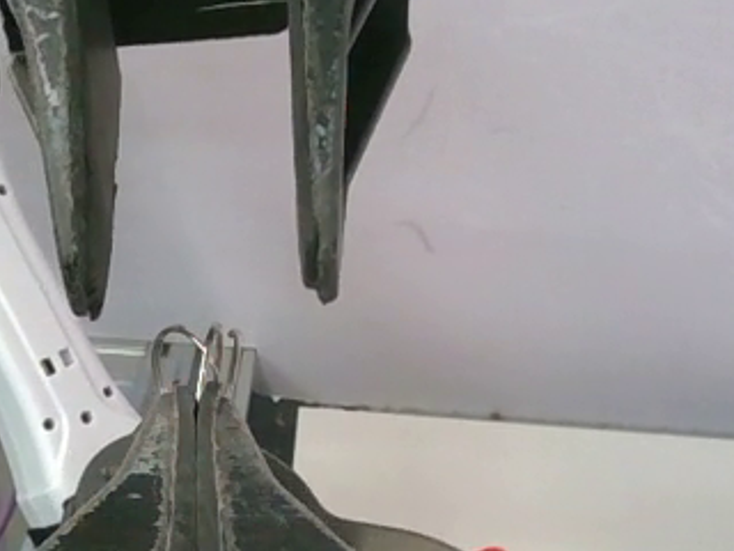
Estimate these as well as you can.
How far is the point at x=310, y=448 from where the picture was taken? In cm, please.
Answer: Approx. 71.6 centimeters
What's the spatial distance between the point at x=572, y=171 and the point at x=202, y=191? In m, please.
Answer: Approx. 0.263 meters
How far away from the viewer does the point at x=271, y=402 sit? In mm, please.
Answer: Approx. 757 millimeters
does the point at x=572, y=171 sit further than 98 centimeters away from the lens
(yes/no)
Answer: No
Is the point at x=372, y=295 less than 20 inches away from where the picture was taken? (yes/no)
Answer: No
